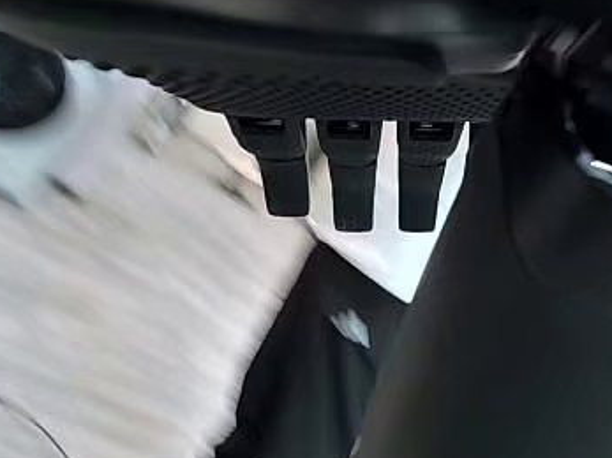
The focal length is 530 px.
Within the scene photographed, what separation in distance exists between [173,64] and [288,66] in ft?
0.043

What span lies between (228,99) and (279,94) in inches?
0.44

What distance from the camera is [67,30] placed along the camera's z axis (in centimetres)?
6.0

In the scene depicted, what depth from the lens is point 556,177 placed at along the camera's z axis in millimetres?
64

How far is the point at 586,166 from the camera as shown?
0.061 metres

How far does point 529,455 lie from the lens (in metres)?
0.074

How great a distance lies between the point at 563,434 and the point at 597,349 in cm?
1.4

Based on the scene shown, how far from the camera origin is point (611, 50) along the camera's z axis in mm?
56

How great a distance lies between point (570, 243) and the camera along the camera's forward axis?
2.53 inches

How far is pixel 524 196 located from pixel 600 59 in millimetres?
19

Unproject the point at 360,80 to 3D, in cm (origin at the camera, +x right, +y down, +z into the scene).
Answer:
(0.7, -1.8, 6.5)

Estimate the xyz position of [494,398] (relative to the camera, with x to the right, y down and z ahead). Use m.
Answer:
(0.027, 0.025, 0.075)

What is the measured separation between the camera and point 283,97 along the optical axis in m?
0.079

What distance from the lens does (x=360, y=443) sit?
0.349 ft

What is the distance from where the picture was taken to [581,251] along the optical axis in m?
0.064

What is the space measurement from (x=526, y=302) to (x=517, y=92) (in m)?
0.028

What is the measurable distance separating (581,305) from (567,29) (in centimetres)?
3.4

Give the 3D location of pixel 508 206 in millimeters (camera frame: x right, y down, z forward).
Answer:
(28, -3, 69)
